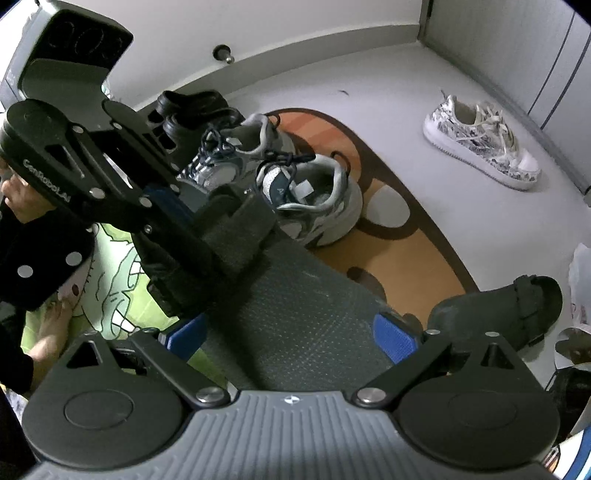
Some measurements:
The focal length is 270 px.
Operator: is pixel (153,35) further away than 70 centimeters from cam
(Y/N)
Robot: N
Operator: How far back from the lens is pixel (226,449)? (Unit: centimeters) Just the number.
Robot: 4.0
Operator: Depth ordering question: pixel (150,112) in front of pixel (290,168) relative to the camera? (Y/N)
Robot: N
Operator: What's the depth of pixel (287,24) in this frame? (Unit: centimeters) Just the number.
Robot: 49.8
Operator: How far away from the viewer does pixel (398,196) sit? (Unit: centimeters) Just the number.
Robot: 42.8
